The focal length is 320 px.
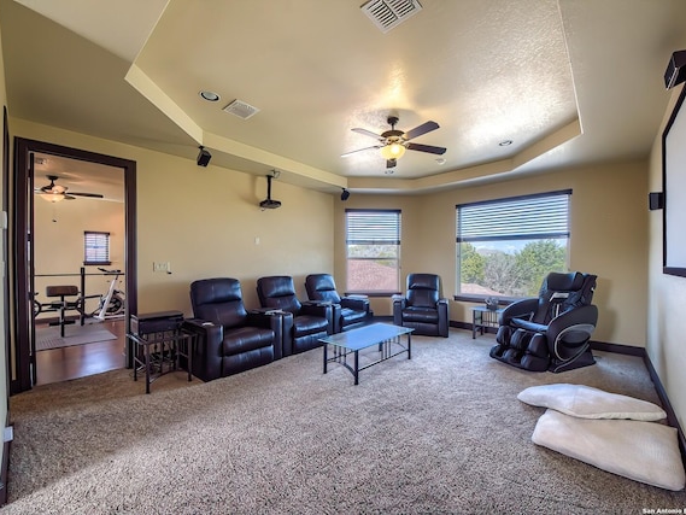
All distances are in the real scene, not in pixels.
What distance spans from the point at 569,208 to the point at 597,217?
14.9 inches

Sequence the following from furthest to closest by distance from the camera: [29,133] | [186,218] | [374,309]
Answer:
[374,309], [186,218], [29,133]

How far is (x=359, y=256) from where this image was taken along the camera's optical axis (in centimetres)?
653

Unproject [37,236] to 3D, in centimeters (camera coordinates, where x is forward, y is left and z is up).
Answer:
(710, 638, 43)

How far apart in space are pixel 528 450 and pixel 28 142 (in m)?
5.13

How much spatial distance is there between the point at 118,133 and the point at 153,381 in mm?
2670

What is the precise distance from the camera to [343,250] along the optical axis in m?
6.50

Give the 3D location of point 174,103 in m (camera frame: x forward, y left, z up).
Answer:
(3.24, 1.64, 1.52)

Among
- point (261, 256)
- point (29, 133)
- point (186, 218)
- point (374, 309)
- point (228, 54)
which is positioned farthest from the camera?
point (374, 309)

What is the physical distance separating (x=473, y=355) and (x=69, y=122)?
5274 millimetres

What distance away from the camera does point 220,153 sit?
4.22m

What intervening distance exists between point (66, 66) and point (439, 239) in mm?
5492

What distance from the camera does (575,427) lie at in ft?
7.16

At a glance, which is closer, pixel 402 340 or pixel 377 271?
pixel 402 340

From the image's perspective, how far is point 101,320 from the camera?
22.5 ft

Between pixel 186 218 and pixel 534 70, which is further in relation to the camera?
pixel 186 218

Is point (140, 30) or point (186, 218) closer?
point (140, 30)

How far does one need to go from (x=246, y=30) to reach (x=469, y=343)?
466 cm

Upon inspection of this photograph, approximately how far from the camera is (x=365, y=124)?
11.8 ft

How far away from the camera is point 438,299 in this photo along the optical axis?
554 centimetres

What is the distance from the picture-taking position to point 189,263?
448cm

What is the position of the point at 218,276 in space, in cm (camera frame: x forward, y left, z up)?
(480, 180, -28)

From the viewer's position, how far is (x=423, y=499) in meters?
1.71
